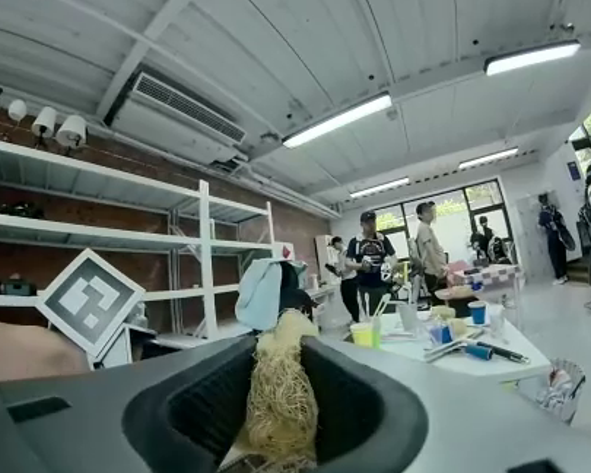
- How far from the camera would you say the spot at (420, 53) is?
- 1.6 m
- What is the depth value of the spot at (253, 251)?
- 2.8 m
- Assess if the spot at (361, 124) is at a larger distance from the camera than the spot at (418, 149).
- nope
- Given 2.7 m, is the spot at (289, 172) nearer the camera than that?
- nope
